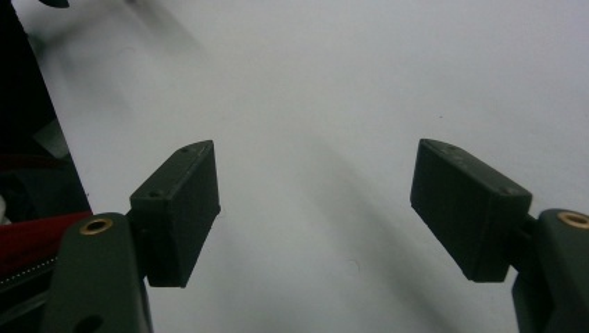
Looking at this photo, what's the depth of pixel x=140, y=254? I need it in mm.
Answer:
69
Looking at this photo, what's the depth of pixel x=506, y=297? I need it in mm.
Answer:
114
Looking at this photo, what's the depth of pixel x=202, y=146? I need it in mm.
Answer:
98
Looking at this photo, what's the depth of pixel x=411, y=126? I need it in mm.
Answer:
159
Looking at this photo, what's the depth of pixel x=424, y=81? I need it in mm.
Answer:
170
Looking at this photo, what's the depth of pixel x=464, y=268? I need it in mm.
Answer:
81
